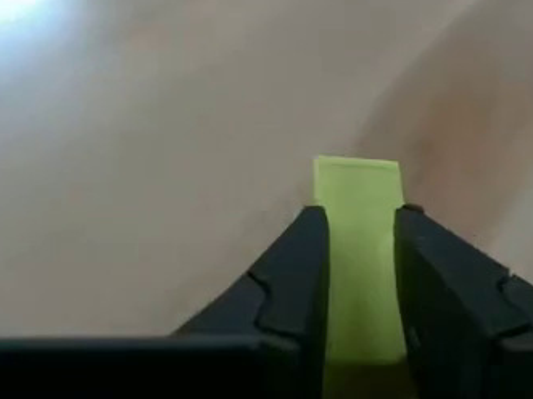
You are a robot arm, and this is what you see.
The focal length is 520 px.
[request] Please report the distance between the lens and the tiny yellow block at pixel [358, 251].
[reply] about 0.097 m
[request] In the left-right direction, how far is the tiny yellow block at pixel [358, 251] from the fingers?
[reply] left 0.003 m
